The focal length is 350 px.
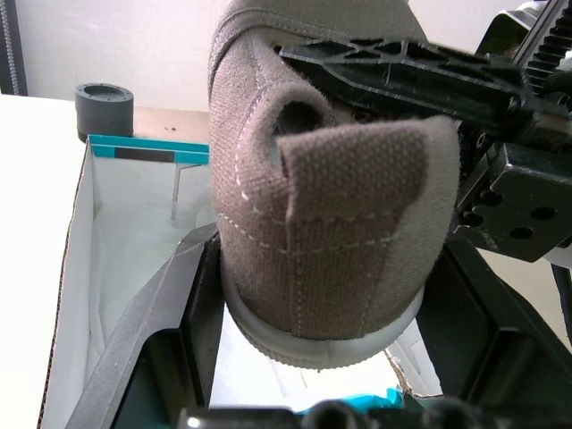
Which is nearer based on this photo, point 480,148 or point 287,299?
point 287,299

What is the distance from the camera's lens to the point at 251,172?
0.183 ft

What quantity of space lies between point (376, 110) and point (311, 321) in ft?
0.153

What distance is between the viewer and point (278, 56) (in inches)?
3.04

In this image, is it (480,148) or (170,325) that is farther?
(480,148)

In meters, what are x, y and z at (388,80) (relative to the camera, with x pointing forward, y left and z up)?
(0.075, -0.022, 0.029)

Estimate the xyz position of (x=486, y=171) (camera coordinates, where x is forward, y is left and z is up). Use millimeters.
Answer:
(79, -46, 10)

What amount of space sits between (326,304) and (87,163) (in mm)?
252

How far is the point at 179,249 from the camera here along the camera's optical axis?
0.260 feet

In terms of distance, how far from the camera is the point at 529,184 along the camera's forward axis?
0.246ft

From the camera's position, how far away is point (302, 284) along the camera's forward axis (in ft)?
0.193

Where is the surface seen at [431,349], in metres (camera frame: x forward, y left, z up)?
(0.081, -0.034, -0.031)

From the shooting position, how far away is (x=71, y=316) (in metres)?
0.164

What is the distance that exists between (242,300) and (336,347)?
21 millimetres

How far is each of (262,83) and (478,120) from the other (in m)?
0.050

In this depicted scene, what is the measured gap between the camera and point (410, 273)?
6.1 cm

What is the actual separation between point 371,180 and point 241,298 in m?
0.036

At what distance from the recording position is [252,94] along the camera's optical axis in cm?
6.4

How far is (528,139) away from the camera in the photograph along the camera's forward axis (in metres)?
0.078
